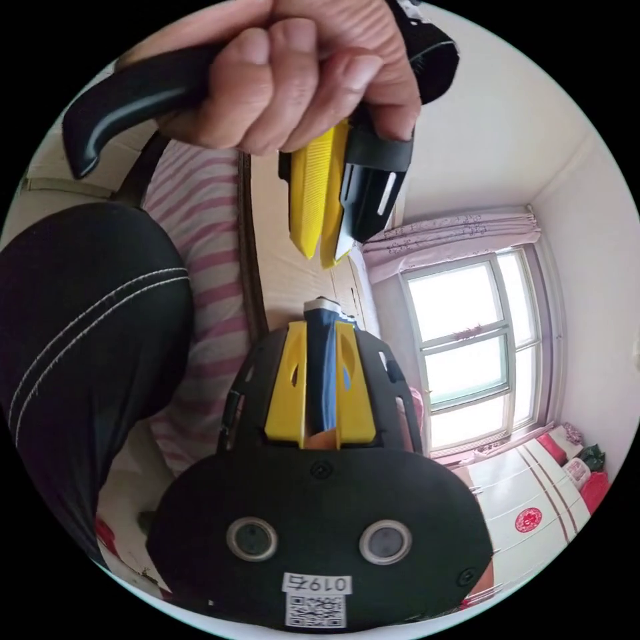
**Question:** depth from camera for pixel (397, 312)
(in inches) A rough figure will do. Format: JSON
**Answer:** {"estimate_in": 120}

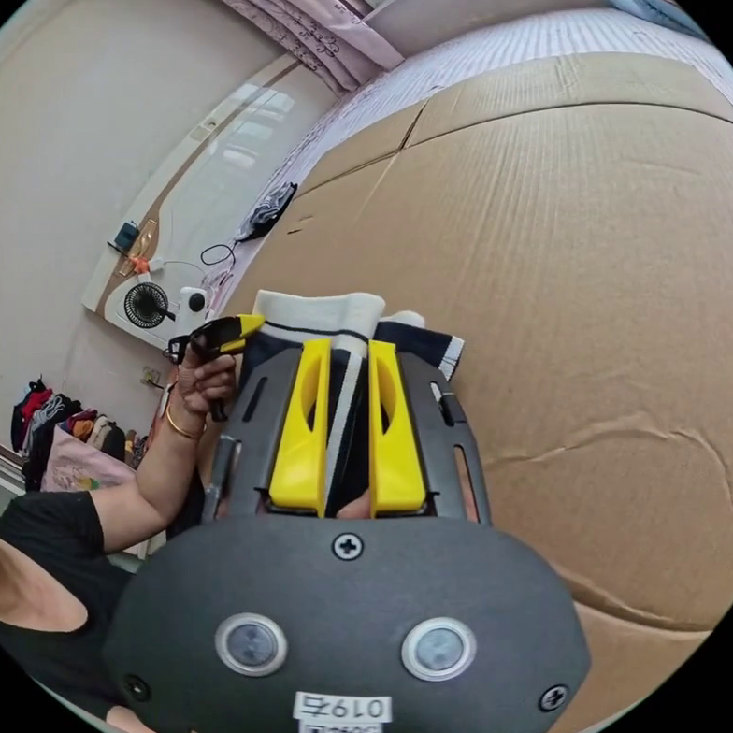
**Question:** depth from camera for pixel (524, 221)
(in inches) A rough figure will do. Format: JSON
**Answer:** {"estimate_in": 9}

